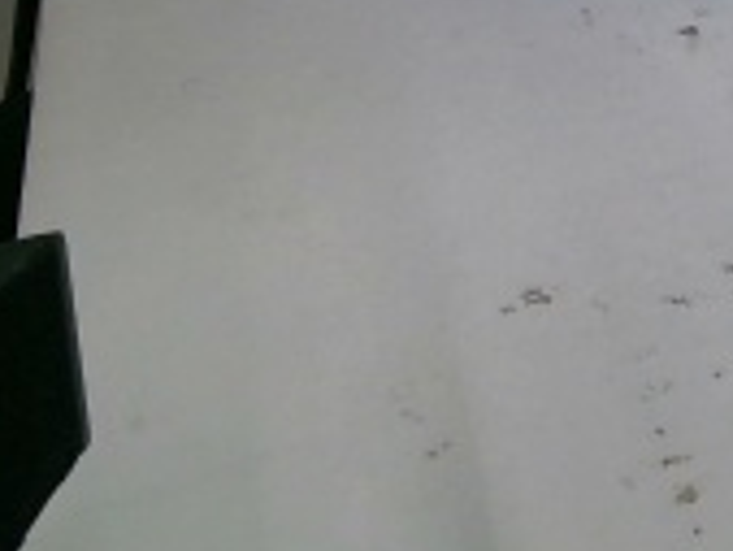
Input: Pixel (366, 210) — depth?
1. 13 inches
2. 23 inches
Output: 1
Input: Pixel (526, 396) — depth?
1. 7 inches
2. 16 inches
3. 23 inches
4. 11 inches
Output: 4
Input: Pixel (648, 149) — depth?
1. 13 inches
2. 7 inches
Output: 1
